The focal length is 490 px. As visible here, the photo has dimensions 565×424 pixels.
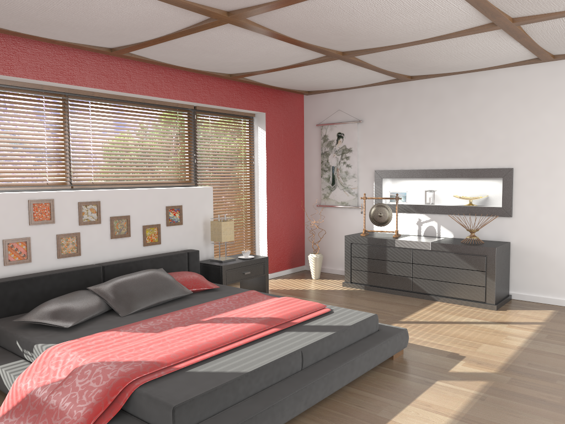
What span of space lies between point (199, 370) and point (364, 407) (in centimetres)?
97

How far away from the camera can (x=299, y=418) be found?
8.69 ft

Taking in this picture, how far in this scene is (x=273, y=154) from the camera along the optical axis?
20.5 feet

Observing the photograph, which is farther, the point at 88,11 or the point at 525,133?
the point at 525,133

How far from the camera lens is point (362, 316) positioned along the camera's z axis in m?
3.47

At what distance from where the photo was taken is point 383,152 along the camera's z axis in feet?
19.7

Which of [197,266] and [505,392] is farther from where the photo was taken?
[197,266]

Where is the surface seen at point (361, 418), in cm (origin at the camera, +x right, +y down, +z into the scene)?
(42, 111, 264)

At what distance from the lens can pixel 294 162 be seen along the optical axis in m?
6.60

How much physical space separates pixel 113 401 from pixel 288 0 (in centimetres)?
240

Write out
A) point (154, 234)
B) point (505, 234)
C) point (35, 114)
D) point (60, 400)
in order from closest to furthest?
point (60, 400), point (35, 114), point (154, 234), point (505, 234)

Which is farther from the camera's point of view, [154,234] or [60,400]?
[154,234]

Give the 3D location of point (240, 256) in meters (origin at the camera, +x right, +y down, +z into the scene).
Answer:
(-0.46, 0.49, 5.39)

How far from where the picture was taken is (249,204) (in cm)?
621

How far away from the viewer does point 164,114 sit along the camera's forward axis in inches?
203

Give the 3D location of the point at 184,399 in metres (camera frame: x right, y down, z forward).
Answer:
(-0.44, 0.84, 2.20)

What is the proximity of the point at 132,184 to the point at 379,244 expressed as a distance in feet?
8.95

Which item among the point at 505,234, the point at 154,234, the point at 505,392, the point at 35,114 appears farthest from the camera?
the point at 505,234

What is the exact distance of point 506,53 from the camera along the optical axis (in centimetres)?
423

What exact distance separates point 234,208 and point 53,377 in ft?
11.8

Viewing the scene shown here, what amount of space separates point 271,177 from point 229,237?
1360 mm

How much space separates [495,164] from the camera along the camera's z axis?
17.0ft

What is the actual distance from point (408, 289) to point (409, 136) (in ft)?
5.87
